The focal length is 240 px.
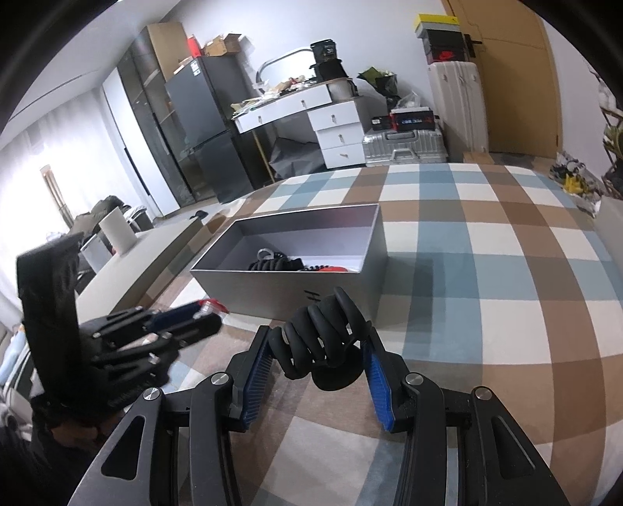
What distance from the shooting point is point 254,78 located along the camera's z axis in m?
1.646

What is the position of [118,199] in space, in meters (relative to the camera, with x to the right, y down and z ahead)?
(-1.751, -0.622, 1.477)

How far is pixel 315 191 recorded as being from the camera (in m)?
0.460

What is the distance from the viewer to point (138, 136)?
73.63 inches

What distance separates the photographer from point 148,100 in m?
1.547

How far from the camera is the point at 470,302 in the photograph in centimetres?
17.8

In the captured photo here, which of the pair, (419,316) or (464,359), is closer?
(464,359)

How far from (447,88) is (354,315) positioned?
1.532 meters

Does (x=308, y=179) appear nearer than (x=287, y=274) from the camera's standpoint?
No

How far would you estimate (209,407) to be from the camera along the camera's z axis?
0.192 feet

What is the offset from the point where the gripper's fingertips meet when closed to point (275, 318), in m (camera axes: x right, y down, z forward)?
(-0.043, 0.011, 0.101)

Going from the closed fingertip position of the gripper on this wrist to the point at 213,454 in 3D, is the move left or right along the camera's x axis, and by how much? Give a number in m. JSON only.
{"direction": "left", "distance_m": 0.027}

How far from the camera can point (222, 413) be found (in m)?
0.060

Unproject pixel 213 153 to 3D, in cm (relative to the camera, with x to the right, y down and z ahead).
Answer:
(-92.9, -103.8, 179.9)

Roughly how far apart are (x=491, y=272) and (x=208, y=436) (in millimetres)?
248

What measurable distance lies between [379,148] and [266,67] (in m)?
1.344

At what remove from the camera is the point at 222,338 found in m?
0.231

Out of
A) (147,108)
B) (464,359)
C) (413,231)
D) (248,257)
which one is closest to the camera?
(464,359)

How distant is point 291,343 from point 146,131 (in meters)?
3.034

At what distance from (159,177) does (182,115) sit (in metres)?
1.036

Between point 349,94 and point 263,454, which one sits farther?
point 349,94

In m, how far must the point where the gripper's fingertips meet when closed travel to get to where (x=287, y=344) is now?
0.030

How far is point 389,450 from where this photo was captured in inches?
4.52

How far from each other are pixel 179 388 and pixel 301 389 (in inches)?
5.30

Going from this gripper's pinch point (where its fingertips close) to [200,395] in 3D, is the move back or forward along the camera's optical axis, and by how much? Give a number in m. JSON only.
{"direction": "back", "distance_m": 0.066}

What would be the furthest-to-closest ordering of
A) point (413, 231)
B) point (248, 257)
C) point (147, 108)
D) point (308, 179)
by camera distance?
point (147, 108) > point (308, 179) > point (248, 257) > point (413, 231)

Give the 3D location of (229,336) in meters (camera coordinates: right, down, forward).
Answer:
(-0.093, 0.069, 0.232)
